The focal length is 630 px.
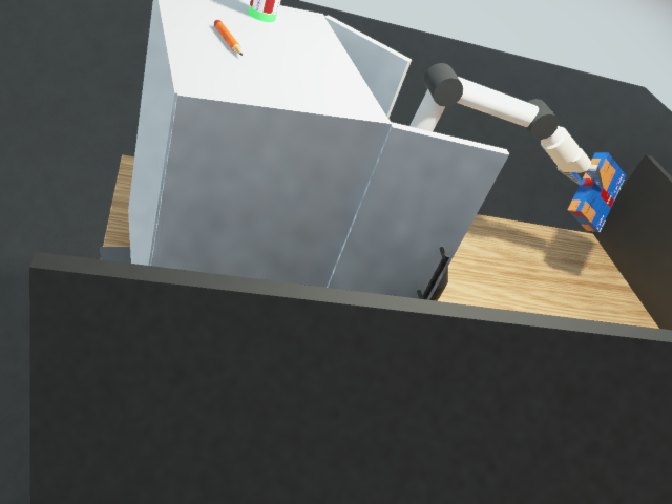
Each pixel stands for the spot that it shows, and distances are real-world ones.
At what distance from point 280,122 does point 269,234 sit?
0.212 meters

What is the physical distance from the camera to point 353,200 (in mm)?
1044

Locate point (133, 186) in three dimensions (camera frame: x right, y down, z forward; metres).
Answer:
(-0.428, -0.139, 1.328)

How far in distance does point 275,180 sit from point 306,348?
0.402 m

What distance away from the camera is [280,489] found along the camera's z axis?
811mm

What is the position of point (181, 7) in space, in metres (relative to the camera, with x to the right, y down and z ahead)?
(-0.262, -0.413, 1.065)

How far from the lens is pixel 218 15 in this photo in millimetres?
1090

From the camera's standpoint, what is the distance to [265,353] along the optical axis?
0.632 m

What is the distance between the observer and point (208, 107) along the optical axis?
0.860 metres

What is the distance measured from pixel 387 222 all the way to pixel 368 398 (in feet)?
1.406

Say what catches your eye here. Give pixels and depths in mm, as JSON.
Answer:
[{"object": "box", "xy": [594, 197], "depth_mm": 1602}, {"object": "marker", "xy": [228, 36], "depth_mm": 1000}]

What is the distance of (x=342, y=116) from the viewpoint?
36.73 inches

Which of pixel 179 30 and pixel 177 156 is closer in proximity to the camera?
pixel 177 156

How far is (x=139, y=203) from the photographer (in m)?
1.212

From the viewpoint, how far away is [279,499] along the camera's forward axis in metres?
0.827

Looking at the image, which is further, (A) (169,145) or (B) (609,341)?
(A) (169,145)

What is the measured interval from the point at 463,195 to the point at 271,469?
53.8 centimetres

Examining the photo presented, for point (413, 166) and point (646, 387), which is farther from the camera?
point (413, 166)
